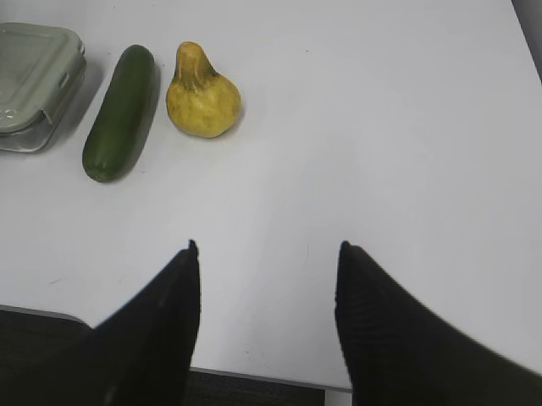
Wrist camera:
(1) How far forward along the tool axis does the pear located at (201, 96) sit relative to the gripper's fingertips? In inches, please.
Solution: About 11 inches along the axis.
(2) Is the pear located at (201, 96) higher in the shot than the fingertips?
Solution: Yes.
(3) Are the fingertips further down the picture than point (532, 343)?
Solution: No.
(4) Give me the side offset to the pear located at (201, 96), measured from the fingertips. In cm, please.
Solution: Should be 6 centimeters left.
